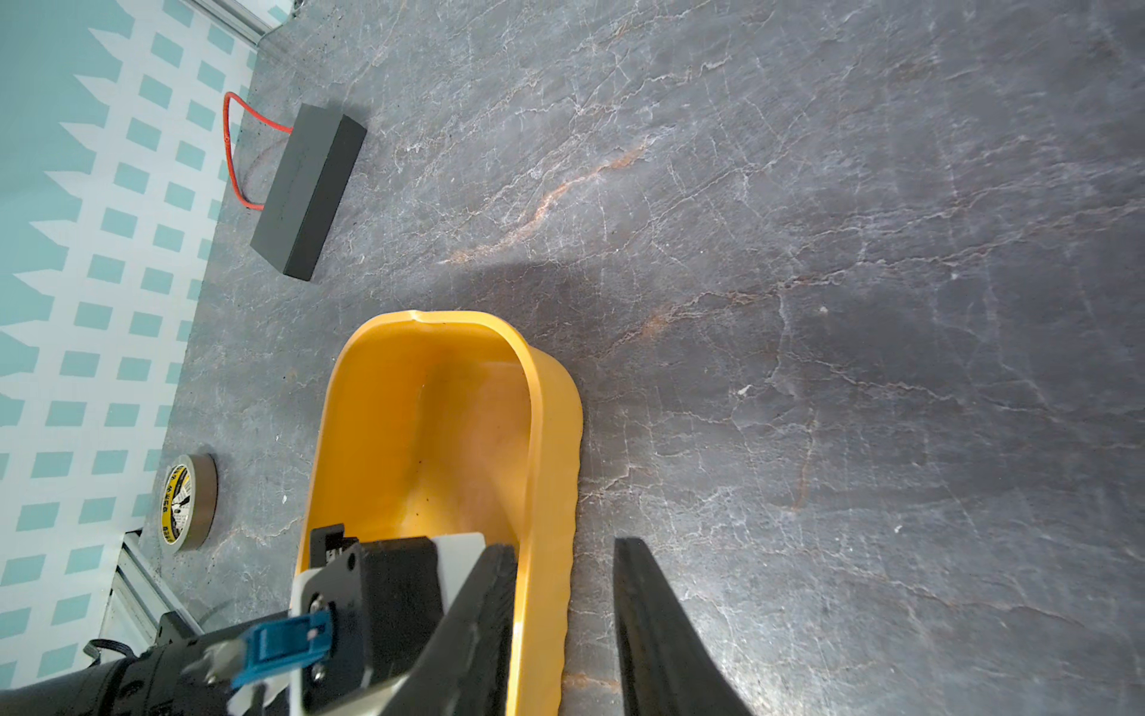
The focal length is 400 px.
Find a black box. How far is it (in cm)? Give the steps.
Position in the image: (324, 142)
Edges: (276, 268), (336, 111)
Span in the image = √((336 - 276)² + (268 - 111)²) = 168 px
True span ≈ 16.0 cm
Depth = focal length × true span / span in the image = 400 × 16.0 / 168 = 38.1 cm
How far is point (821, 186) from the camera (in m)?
0.193
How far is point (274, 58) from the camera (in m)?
0.582
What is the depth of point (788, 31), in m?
0.213
